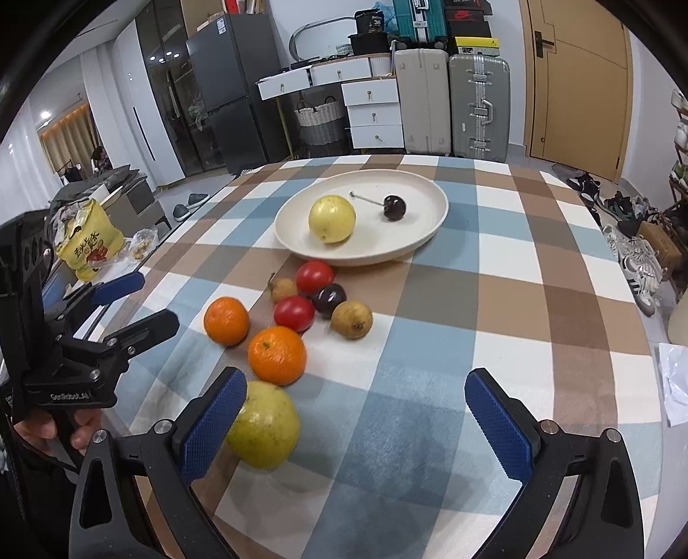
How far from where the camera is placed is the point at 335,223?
253mm

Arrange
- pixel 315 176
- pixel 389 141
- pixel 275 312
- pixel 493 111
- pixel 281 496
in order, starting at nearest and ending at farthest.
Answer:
pixel 281 496 < pixel 275 312 < pixel 315 176 < pixel 493 111 < pixel 389 141

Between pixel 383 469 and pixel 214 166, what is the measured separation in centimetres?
289.4

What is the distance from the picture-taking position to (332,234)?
0.848 ft

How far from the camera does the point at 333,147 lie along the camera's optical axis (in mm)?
1745

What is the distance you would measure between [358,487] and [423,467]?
1.59 inches

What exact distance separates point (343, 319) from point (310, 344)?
0.038 metres

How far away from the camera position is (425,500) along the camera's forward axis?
0.351ft

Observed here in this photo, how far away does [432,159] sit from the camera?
0.431 metres

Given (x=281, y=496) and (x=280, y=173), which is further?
(x=280, y=173)

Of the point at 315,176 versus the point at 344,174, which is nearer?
the point at 344,174

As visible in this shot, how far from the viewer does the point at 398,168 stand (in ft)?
1.380

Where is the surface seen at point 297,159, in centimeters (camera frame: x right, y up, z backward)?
(-37.4, 95.8, -195.0)

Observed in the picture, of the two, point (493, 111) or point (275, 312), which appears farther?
point (493, 111)

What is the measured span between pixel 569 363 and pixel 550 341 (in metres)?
0.025

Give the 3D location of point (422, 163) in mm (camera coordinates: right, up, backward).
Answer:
(134, 205, -422)

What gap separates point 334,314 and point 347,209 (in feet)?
0.371

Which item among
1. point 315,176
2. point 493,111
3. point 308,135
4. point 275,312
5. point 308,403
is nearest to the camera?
point 308,403

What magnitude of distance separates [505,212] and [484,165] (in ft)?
0.553

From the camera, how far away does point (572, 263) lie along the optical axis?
20.6 cm

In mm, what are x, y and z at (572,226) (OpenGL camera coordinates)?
(295, 76, -246)

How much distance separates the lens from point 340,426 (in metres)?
0.153

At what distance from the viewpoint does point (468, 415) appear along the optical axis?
139 millimetres
